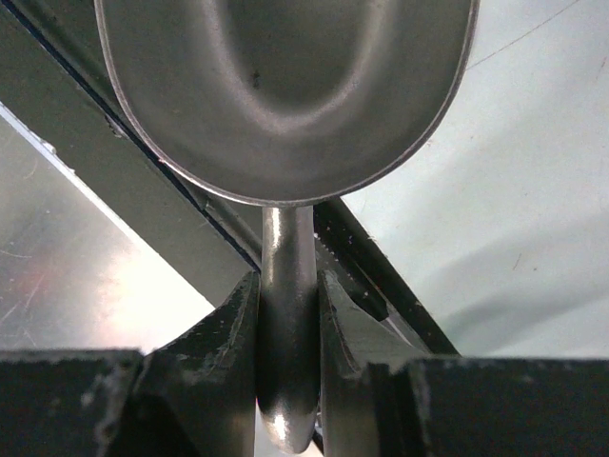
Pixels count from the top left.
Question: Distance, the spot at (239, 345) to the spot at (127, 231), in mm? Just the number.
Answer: 274

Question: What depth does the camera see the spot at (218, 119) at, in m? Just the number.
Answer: 0.119

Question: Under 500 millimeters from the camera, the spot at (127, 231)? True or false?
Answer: True

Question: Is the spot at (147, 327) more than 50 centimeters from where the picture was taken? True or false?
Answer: False

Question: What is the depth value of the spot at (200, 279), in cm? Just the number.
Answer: 34.4

